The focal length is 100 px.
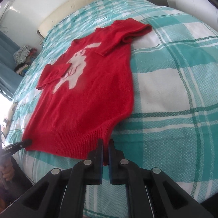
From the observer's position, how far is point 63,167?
0.165m

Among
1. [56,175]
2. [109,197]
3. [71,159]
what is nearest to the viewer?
[56,175]

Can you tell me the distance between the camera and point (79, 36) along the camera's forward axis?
50.1cm

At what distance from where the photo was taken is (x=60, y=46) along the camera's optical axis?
2.056 feet

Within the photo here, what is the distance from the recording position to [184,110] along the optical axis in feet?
0.379

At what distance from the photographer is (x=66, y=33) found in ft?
3.127

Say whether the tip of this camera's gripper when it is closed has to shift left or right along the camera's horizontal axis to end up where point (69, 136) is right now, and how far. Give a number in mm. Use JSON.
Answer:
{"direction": "left", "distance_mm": 67}

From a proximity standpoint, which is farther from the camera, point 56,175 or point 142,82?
point 142,82

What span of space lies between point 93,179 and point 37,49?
2.765 meters

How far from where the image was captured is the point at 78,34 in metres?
0.594

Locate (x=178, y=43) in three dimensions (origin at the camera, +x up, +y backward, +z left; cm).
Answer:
(14.8, -15.7, -15.5)

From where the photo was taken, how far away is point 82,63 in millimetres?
286

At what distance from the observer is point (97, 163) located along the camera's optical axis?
7.8 centimetres

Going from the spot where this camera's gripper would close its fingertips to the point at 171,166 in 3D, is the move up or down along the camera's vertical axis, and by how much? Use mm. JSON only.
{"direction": "down", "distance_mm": 23}

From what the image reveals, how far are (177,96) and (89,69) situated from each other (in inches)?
8.03

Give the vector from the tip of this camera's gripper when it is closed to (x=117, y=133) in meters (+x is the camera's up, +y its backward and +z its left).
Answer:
(0.010, -0.016, -0.016)

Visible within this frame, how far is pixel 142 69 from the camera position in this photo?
0.173 m

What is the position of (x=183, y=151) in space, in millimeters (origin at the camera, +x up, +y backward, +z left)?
(-50, -95, -92)

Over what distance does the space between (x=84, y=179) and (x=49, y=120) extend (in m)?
0.214

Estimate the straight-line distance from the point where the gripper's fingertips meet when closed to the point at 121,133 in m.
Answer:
0.028

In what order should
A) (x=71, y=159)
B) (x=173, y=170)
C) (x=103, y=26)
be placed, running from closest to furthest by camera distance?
(x=173, y=170) → (x=71, y=159) → (x=103, y=26)

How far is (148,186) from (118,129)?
3.66 inches

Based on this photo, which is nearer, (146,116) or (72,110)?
(146,116)

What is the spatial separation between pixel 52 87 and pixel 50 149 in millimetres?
217

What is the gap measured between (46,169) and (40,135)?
9.4 centimetres

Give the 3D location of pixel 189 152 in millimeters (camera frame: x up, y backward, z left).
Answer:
(-51, -89, -100)

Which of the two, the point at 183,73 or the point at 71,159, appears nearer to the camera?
the point at 183,73
